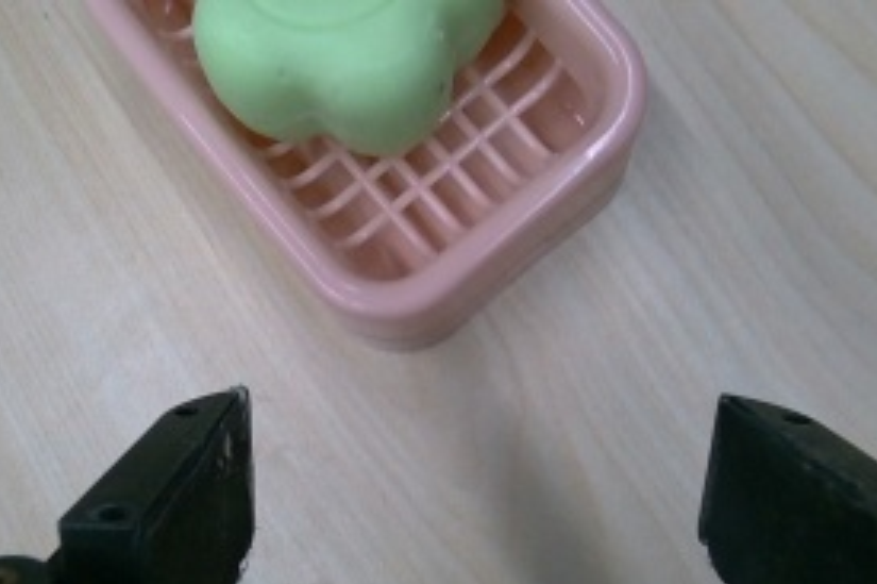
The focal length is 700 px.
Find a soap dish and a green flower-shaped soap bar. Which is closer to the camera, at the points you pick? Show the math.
Soap dish: at (409, 231), depth ~ 16.2 cm
Green flower-shaped soap bar: at (333, 68), depth ~ 13.1 cm
Depths: 13.1 < 16.2
Closer: green flower-shaped soap bar
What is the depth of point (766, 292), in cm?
16.5
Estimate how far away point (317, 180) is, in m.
0.17
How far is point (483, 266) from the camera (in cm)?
14.2
